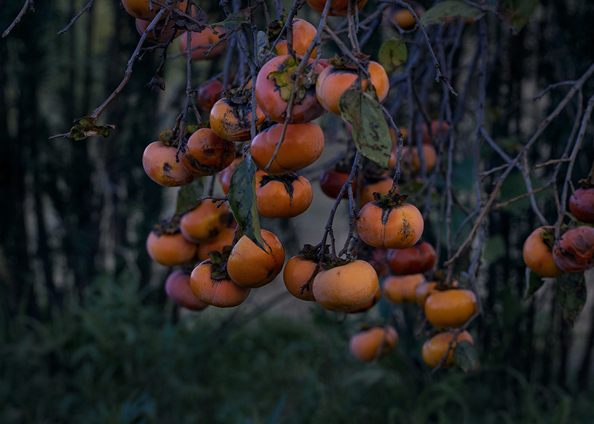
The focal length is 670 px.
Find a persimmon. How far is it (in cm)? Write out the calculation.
Pixel: (344, 81)
Edge pixels: (315, 91), (387, 76)
Apparent span = √((387 - 315)² + (91 - 76)²) = 74 px
True span ≈ 6.8 cm
Distance = focal length × true span / apparent span = 670 × 6.8 / 74 = 61.6 cm
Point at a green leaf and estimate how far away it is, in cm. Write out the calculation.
Pixel: (245, 200)
Edge pixels: (240, 161), (264, 251)
Apparent span = √((264 - 240)² + (251 - 161)²) = 93 px
True span ≈ 8.8 cm
Distance = focal length × true span / apparent span = 670 × 8.8 / 93 = 63.4 cm
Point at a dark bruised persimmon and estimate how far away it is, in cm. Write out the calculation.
Pixel: (290, 148)
Edge pixels: (251, 156), (323, 139)
Apparent span = √((323 - 251)² + (156 - 139)²) = 74 px
True span ≈ 7.5 cm
Distance = focal length × true span / apparent span = 670 × 7.5 / 74 = 67.9 cm
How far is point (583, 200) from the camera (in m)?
0.889
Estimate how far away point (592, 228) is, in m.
0.879
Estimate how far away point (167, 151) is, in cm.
80.4
